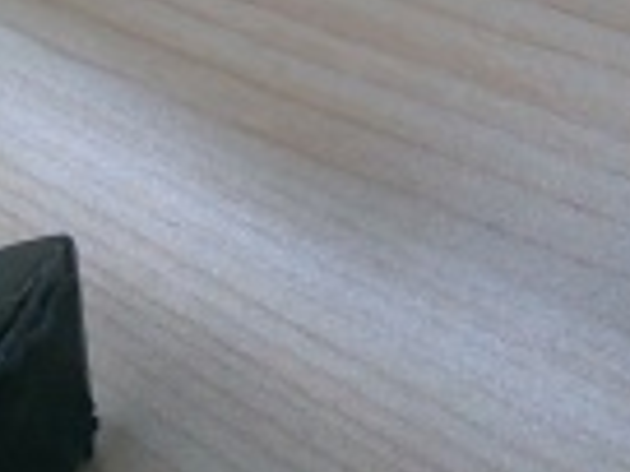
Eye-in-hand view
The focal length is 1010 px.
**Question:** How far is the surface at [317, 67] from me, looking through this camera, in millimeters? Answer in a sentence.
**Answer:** In camera coordinates, the surface at [317, 67] has a depth of 125 millimeters.

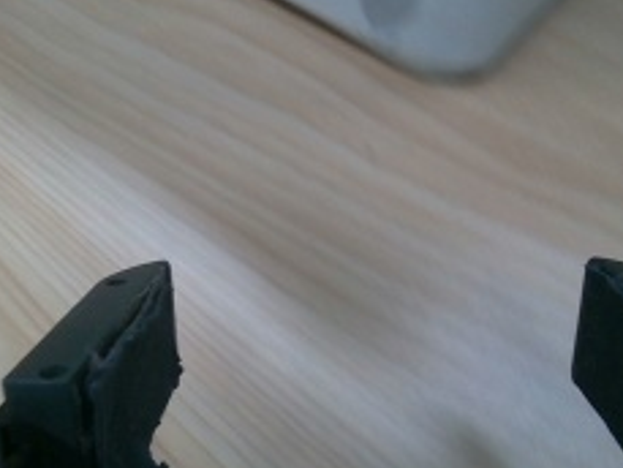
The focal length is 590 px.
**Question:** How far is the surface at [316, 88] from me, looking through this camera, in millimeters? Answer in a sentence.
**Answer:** In camera coordinates, the surface at [316, 88] has a depth of 173 millimeters.

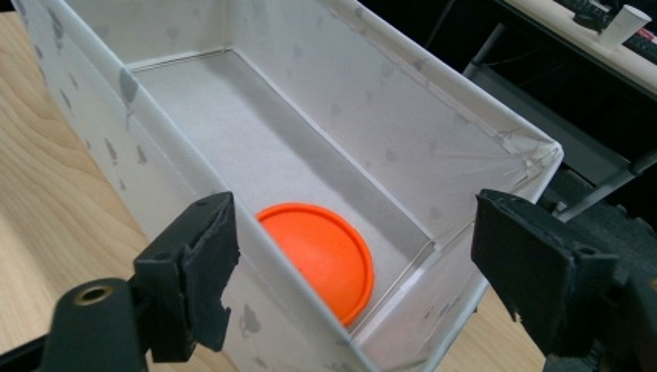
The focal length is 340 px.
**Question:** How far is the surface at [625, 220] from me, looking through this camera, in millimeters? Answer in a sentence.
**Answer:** In camera coordinates, the surface at [625, 220] has a depth of 1748 millimeters.

